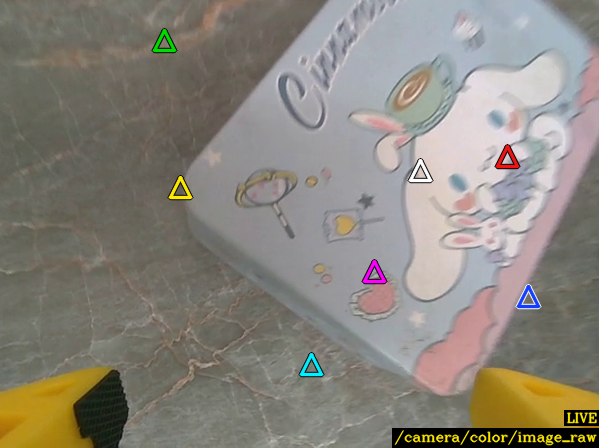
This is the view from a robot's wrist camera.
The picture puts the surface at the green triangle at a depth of 0.23 m.
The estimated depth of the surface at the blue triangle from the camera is 0.26 m.
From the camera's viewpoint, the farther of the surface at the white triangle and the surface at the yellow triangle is the surface at the yellow triangle.
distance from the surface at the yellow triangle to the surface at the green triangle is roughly 0.08 m
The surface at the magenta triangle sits 0.16 m from the camera.
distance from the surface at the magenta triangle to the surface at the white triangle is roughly 0.04 m
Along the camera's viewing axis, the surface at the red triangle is 0.18 m out.
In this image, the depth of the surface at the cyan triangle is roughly 0.22 m.
